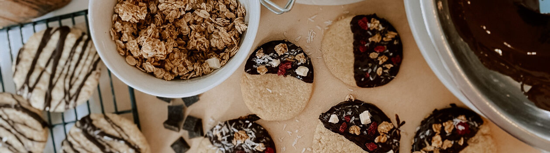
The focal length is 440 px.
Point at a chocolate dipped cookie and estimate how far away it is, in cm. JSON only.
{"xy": [363, 50], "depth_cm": 35.4}
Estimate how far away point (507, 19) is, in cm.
31.6
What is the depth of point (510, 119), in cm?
29.3
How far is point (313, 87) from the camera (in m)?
0.37
